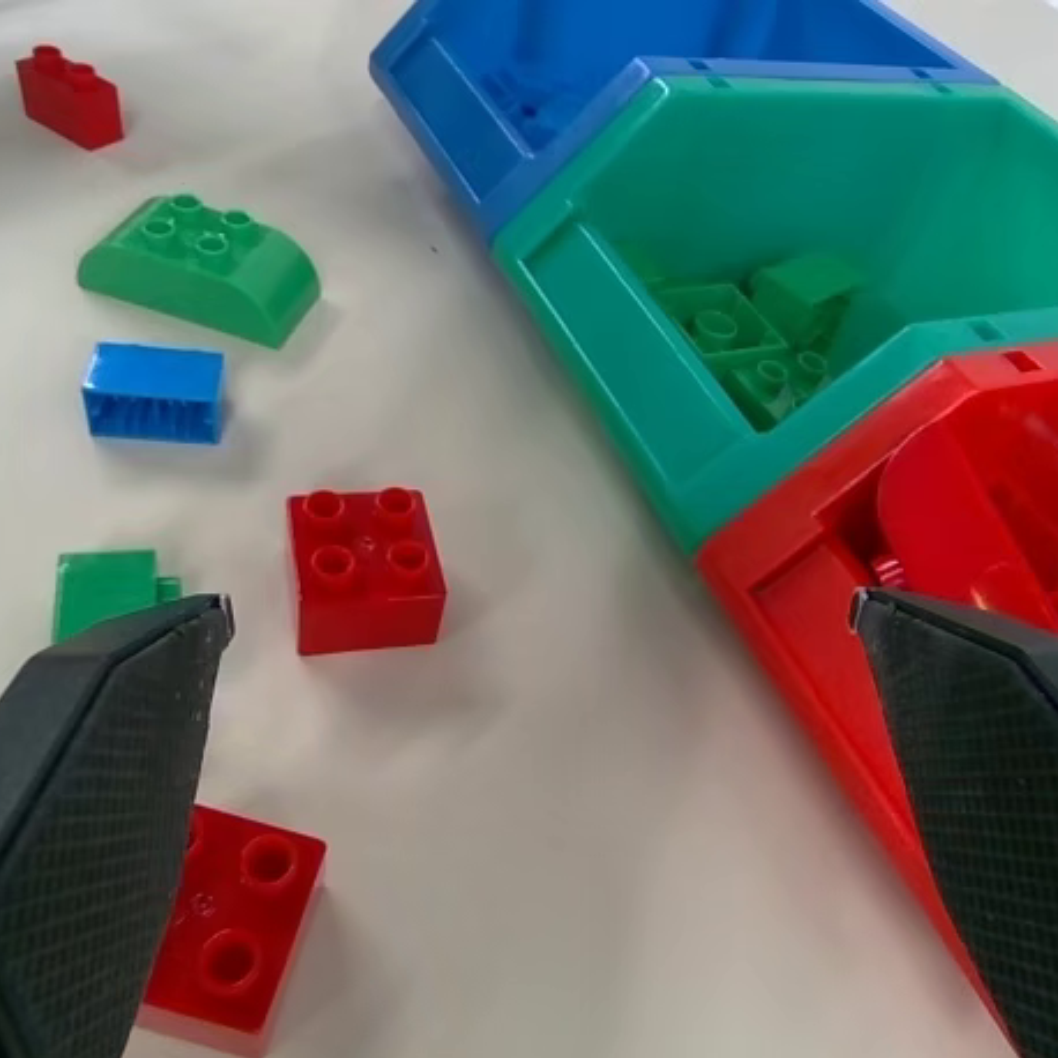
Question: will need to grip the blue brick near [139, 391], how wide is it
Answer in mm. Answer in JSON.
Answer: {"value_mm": 32}

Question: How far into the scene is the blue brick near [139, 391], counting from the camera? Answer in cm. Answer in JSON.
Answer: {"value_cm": 22.2}

